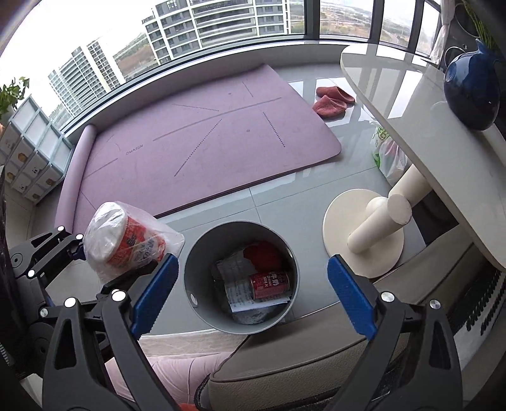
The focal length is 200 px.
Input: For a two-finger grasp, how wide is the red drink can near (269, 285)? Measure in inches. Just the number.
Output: 3.5
